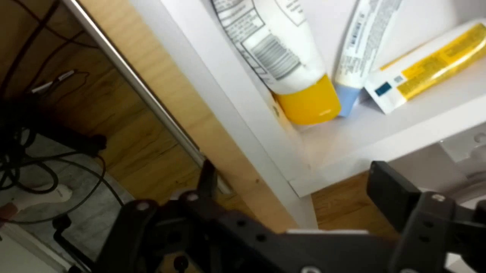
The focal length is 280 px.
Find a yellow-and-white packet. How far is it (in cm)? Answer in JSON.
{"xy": [428, 68], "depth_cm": 17.2}
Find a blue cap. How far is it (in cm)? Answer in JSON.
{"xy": [347, 98], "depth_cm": 18.3}
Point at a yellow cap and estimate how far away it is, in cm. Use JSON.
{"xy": [309, 102], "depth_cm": 16.8}
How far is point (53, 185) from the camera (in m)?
1.17
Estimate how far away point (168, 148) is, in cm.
110.0
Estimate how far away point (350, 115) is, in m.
0.19
